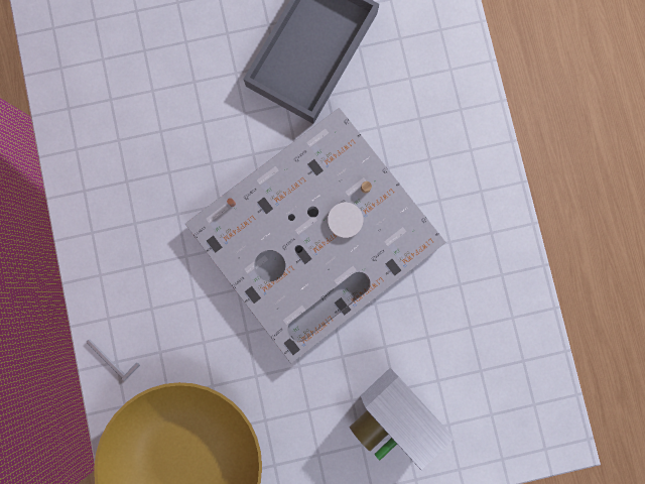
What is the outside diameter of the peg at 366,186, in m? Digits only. 0.010
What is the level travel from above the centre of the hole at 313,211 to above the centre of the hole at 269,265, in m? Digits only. 0.070
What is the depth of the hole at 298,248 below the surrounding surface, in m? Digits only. 0.013
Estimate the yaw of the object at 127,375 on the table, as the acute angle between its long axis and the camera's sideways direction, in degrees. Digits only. 44
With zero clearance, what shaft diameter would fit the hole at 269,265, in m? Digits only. 0.032
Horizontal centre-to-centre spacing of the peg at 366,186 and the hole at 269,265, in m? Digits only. 0.126
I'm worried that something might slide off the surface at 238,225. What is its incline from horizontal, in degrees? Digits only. 0
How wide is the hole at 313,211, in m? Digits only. 0.012
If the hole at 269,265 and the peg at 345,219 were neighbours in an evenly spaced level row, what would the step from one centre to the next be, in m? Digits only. 0.089
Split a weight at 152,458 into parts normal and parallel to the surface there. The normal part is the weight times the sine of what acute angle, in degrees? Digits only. 89
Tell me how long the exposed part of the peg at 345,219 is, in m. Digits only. 0.007
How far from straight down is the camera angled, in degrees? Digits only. 5
